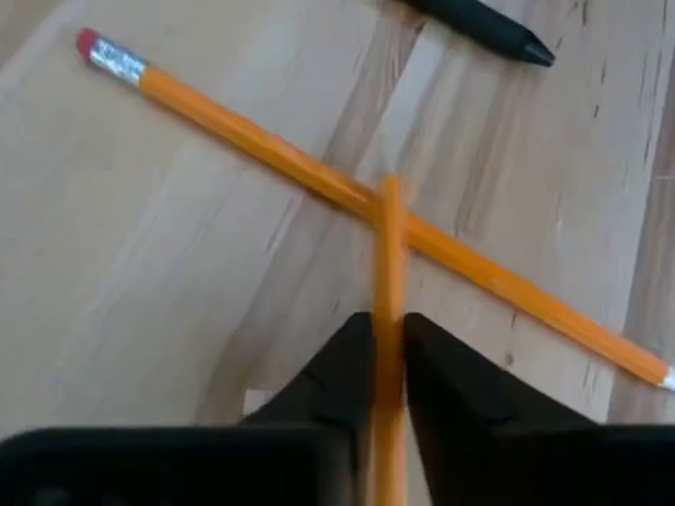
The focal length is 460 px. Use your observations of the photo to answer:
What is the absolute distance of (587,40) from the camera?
0.517ft

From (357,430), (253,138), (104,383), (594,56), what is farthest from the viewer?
(594,56)

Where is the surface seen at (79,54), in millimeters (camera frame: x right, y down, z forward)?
(-69, -53, 123)

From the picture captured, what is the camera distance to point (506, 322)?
0.399ft

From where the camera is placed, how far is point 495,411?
0.200ft

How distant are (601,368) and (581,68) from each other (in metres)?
0.101

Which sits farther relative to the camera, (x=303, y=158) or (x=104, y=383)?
(x=303, y=158)

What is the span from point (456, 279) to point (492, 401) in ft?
0.202

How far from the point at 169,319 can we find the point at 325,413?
0.060 metres

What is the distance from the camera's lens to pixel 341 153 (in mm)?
128

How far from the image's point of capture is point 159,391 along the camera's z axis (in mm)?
102

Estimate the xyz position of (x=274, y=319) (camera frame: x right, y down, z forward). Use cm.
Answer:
(-1.5, 1.6, 11.1)

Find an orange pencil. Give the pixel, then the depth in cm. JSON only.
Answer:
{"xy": [388, 267], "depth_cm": 11.8}

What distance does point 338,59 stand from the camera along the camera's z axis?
137 millimetres

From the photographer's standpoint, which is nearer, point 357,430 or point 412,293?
point 357,430

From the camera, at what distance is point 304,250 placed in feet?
0.386

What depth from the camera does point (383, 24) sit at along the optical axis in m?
0.144

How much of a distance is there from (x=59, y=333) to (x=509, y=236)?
4.59 inches
